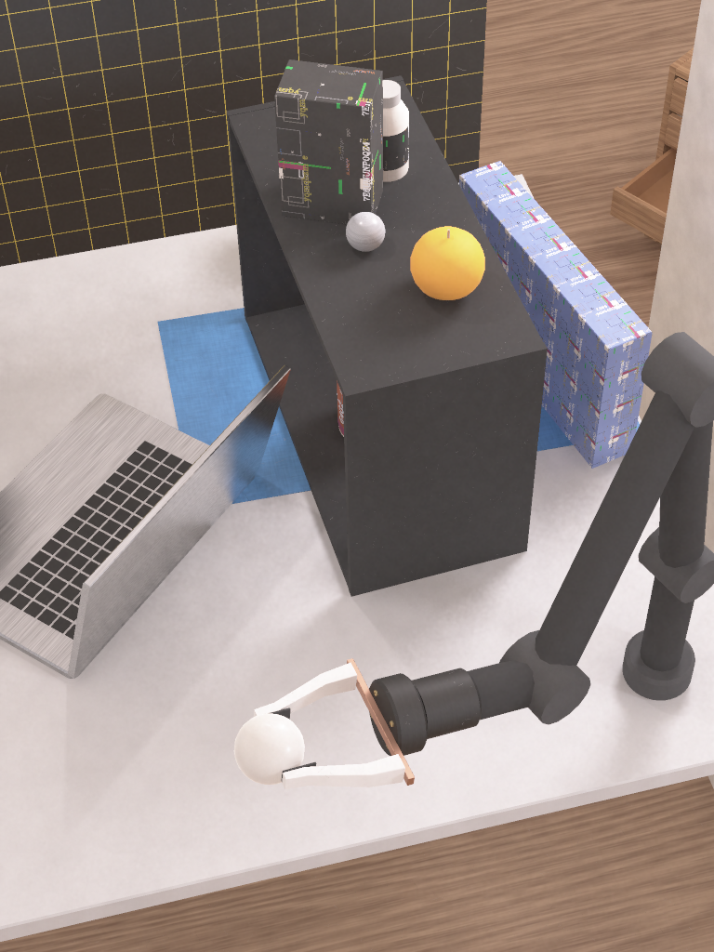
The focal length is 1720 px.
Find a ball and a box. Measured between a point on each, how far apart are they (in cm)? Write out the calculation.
Ball: pixel (365, 231), depth ≈ 171.5 cm
Box: pixel (329, 140), depth ≈ 169.2 cm
Gap across the image ≈ 9.4 cm
Depth gap = 171.5 - 169.2 = 2.3 cm
Total distance = √(gap across the image² + depth gap²) = √(9.4² + 2.3²) = 9.7 cm
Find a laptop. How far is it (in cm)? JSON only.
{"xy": [101, 508], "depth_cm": 192.8}
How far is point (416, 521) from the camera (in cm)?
179.4
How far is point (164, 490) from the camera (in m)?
1.943
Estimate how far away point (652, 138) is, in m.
3.808
